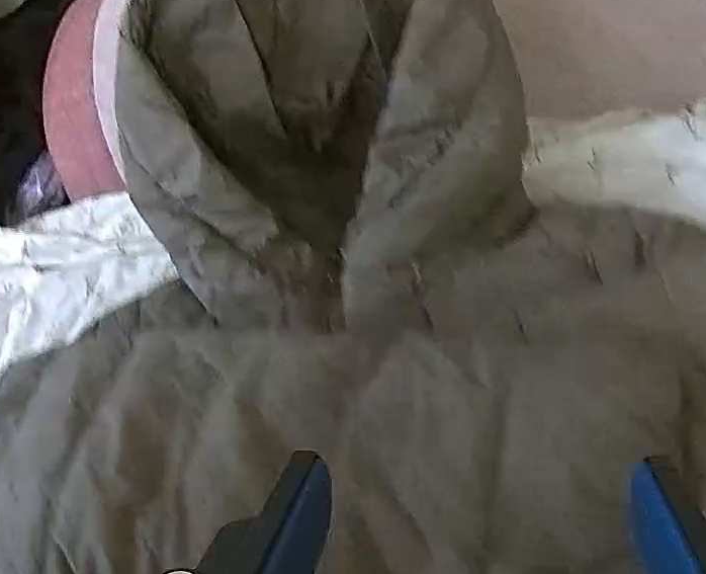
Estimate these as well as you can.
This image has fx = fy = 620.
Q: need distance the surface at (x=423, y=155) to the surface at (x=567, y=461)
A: 0.207 meters
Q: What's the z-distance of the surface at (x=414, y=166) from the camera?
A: 0.363 meters
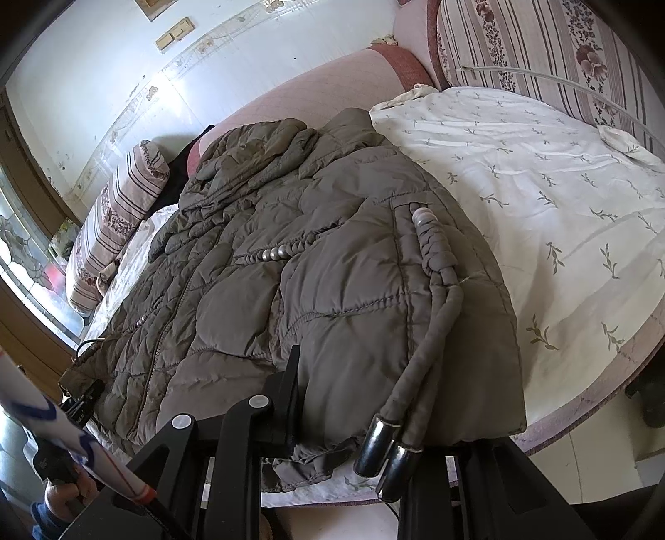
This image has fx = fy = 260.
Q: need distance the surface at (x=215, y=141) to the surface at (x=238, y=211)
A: 0.242 meters
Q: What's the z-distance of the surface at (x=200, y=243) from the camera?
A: 0.350 meters
